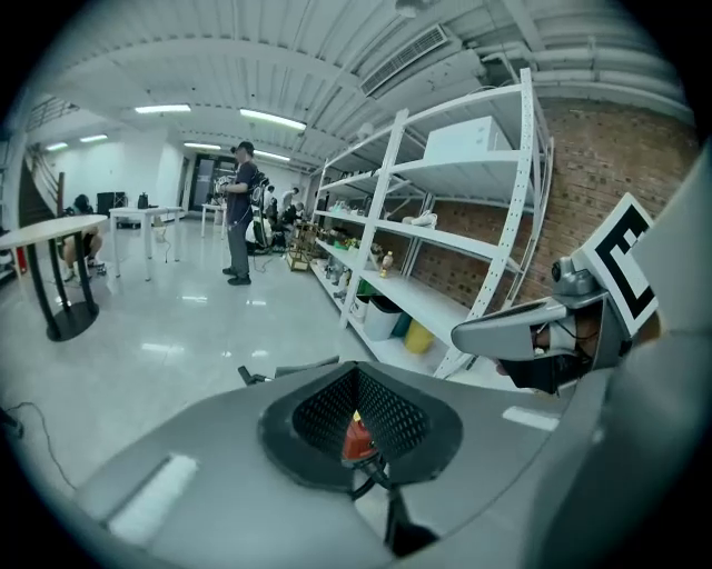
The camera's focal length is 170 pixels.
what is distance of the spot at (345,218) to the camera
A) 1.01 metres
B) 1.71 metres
B
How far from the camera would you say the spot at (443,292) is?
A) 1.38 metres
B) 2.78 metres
A
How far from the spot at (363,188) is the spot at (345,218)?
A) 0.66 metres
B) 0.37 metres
A
